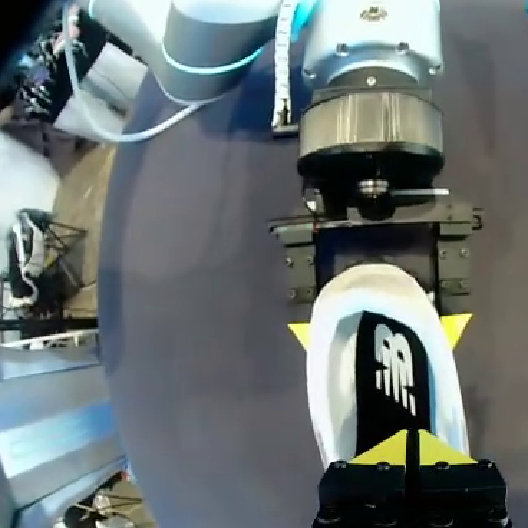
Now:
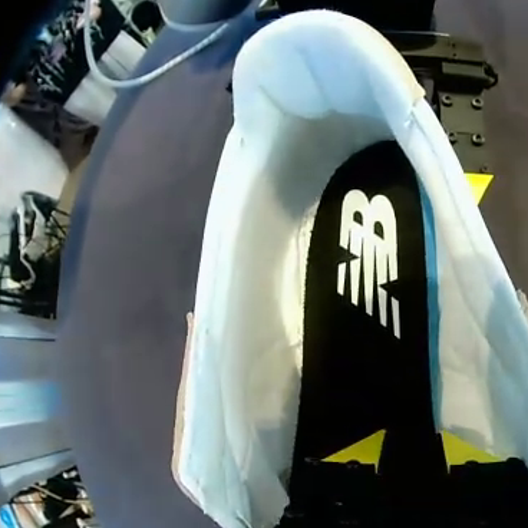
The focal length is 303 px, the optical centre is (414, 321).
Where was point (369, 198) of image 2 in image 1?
[393, 333]
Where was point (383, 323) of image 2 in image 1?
[405, 407]
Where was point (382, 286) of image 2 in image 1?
[404, 387]
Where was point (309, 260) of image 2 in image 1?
[356, 366]
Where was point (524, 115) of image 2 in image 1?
[506, 209]
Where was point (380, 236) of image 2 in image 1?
[402, 359]
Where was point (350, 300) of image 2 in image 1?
[385, 392]
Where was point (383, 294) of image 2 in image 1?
[405, 391]
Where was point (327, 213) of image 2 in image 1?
[365, 336]
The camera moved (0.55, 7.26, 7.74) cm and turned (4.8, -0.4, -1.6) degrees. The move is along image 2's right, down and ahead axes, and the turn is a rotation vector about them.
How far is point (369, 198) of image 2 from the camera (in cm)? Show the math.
Match in image 1: (393, 333)
Lens distortion: too large to triangulate
Depth by eye ≈ 11.2 cm
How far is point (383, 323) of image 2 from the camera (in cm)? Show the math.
Match in image 1: (405, 407)
Lens distortion: small
Without the rotation = (405, 407) rotated by (-4.8, 0.4, 1.6) degrees = (404, 435)
Disparity in y = 435 - 323 = 112 px
Pixels from centre = 435 - 321 = 114 px
Depth = (focal length * move down - pixels from centre * move ahead) / disparity = (303 * 7.26 - 114 * 7.74) / 112 = (2199.78 - 882.36) / 112 = 1317.42 / 112 = 11.8 cm
